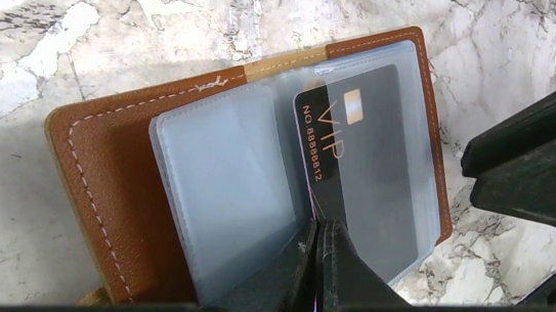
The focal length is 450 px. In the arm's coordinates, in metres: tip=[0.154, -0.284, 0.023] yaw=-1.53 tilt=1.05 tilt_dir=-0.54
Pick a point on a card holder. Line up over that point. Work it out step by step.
Card holder: pixel (108, 179)
Going straight down, the gripper lands at: (289, 222)
Gap right in the image ≈ -0.064 m
Gap up in the image ≈ 0.020 m
Image right, in the arm's axes = (cos(yaw), sin(yaw)) = (cos(-1.53), sin(-1.53)) = (0.041, -0.999)
Image up, in the arm's axes = (-sin(yaw), cos(yaw)) = (0.999, 0.041)
Move = gap right × image right + gap up × image up = -0.064 × (0.041, -0.999) + 0.020 × (0.999, 0.041) = (0.017, 0.065) m
Target = tip + move = (0.154, -0.284) + (0.017, 0.065) = (0.171, -0.219) m
Distance to move = √(0.017² + 0.065²) = 0.067 m
Lined up already (within 0.02 m)? 0.067 ≥ 0.02, so no
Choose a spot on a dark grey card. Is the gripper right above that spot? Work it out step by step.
Dark grey card: pixel (368, 179)
Going straight down, the gripper lands at: (289, 222)
Gap right in the image ≈ 0.023 m
Gap up in the image ≈ 0.015 m
Image right, in the arm's axes = (cos(yaw), sin(yaw)) = (cos(-1.53), sin(-1.53)) = (0.041, -0.999)
Image up, in the arm's axes = (-sin(yaw), cos(yaw)) = (0.999, 0.041)
Move = gap right × image right + gap up × image up = 0.023 × (0.041, -0.999) + 0.015 × (0.999, 0.041) = (0.016, -0.022) m
Target = tip + move = (0.154, -0.284) + (0.016, -0.022) = (0.170, -0.306) m
Distance to move = √(0.016² + (-0.022)²) = 0.027 m
Lined up (within 0.02 m)? 0.027 ≥ 0.02, so no
